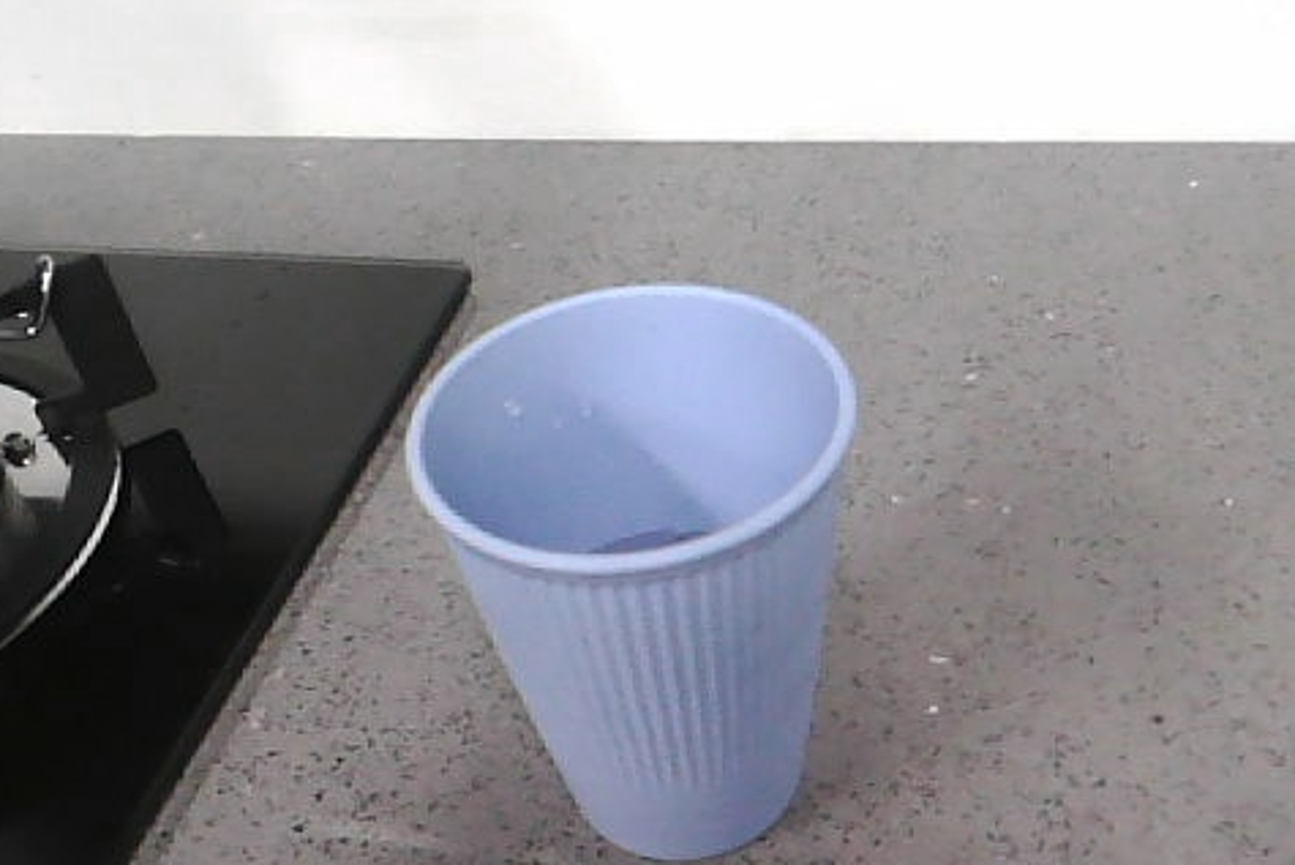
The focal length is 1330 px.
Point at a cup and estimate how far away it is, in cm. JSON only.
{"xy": [631, 454], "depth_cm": 28.2}
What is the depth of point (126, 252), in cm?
51.2
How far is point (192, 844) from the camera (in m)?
0.320
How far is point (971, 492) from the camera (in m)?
0.377
